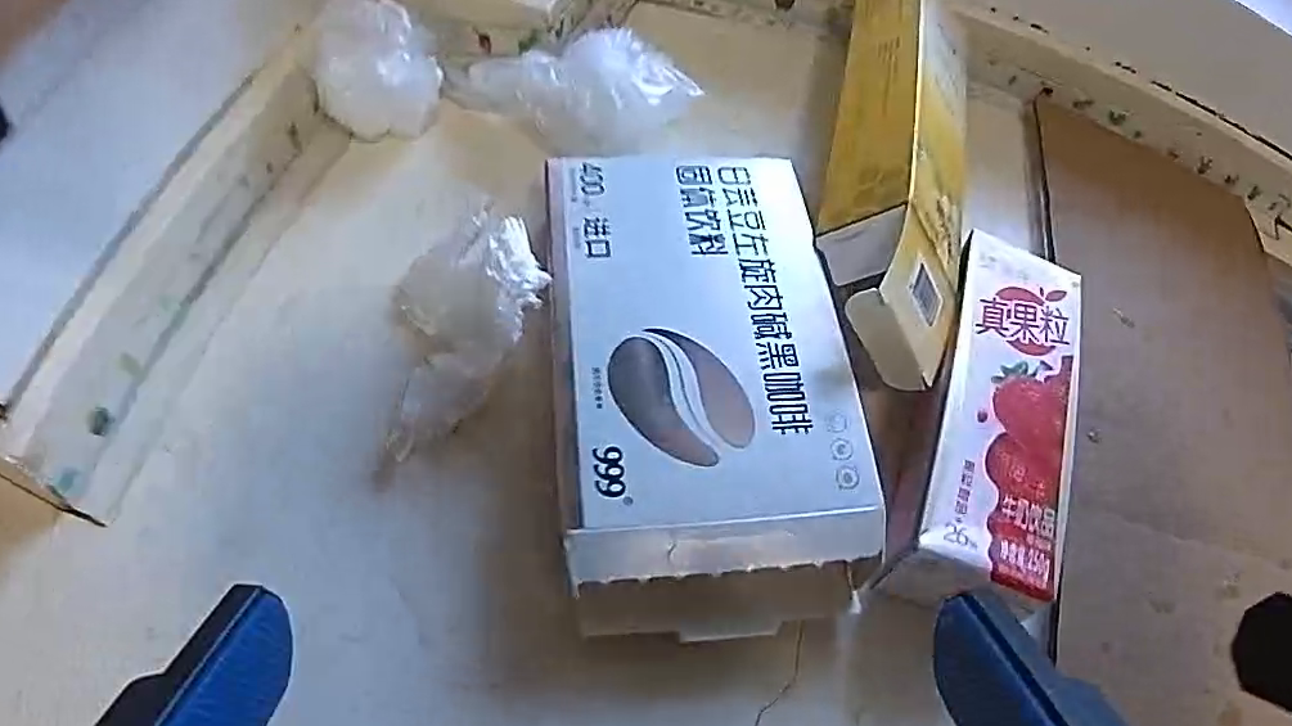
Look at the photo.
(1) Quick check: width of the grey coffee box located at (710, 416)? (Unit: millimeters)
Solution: 91 millimeters.
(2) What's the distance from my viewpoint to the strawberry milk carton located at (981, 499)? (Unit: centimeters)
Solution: 21.9 centimeters.
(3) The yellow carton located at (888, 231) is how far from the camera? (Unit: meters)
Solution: 0.232 meters.
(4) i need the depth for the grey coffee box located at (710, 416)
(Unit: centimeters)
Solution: 22.8 centimeters.
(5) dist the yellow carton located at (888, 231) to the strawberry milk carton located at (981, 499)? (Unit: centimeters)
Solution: 8.7 centimeters.
